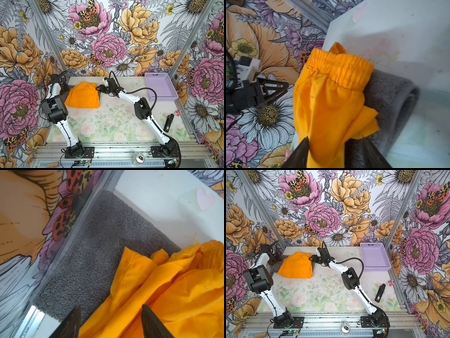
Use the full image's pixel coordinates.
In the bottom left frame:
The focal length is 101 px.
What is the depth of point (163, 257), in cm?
15.8
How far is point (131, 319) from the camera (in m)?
0.125
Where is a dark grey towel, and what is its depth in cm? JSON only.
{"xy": [96, 253], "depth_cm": 16.3}
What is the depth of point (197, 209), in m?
0.228
